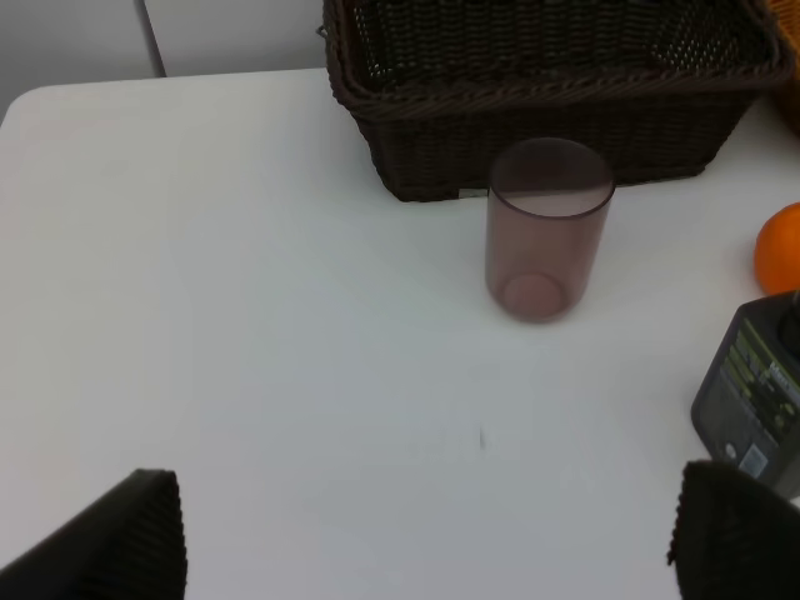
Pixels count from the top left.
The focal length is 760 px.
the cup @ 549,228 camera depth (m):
0.406
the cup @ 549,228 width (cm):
6.4
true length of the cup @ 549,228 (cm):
11.3
